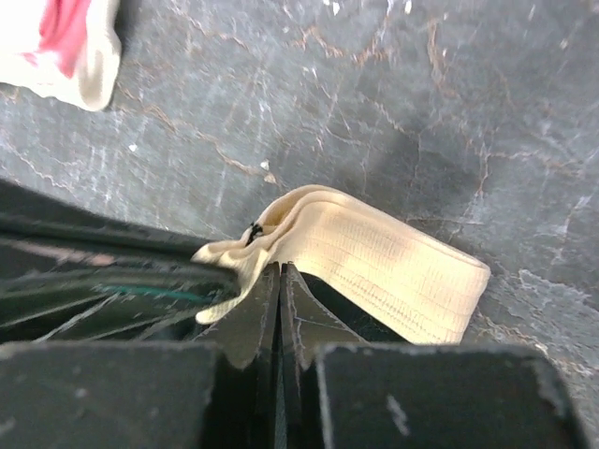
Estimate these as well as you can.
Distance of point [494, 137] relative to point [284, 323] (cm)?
10.2 cm

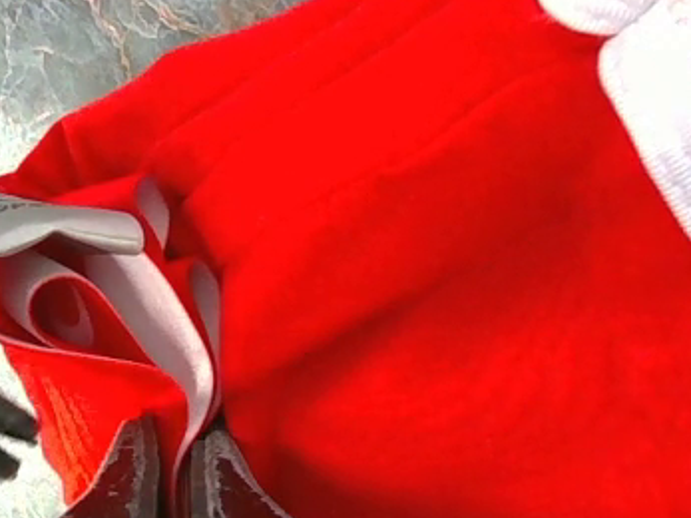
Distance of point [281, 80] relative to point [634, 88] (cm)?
5.0 cm

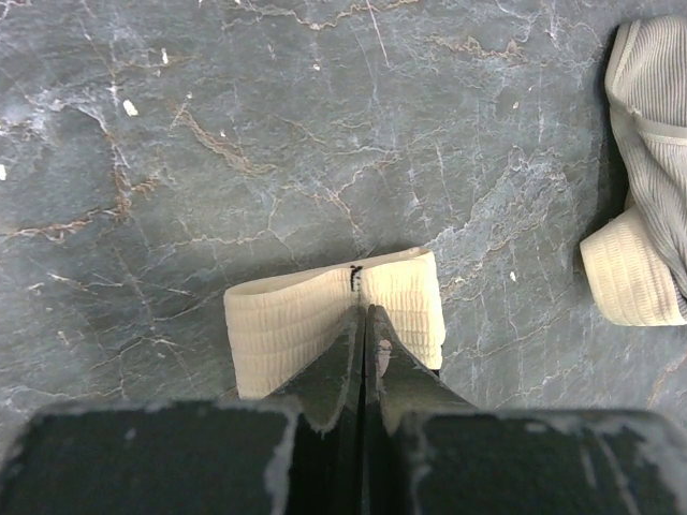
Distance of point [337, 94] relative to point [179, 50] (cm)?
4.8 cm

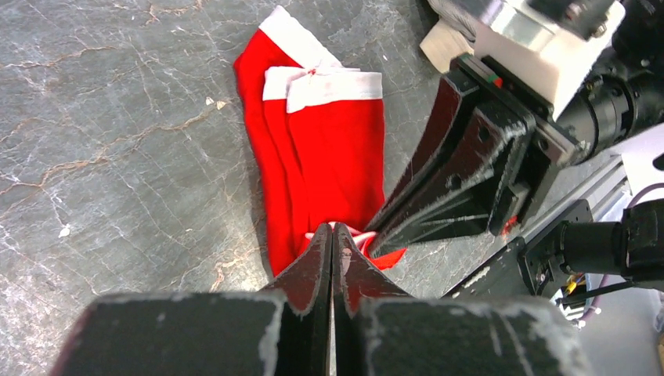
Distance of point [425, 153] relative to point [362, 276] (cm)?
12.7 cm

